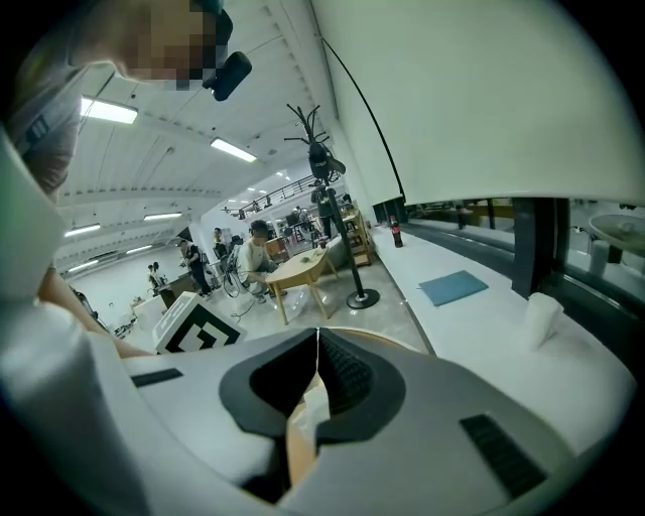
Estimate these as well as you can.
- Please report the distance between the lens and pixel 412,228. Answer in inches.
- 50.7 in
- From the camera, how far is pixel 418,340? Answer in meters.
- 0.693 m
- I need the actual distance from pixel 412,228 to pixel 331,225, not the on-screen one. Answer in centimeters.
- 267.6 cm
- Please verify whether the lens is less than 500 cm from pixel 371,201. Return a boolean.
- true
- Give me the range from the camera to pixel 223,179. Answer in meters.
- 3.539 m
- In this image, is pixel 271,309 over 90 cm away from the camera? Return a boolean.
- true
